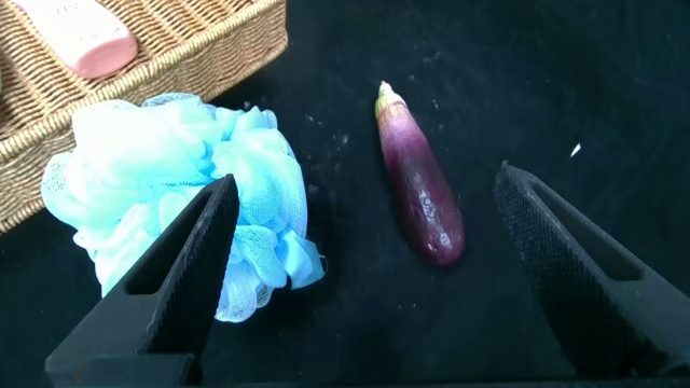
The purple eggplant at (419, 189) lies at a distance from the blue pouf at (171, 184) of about 17.0 cm.
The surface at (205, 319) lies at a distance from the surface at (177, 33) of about 29.8 cm.
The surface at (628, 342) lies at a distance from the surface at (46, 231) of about 31.6 cm.
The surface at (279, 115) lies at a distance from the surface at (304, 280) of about 15.4 cm.
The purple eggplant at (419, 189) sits 26.2 cm from the camera.
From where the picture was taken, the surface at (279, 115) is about 30.3 cm away.
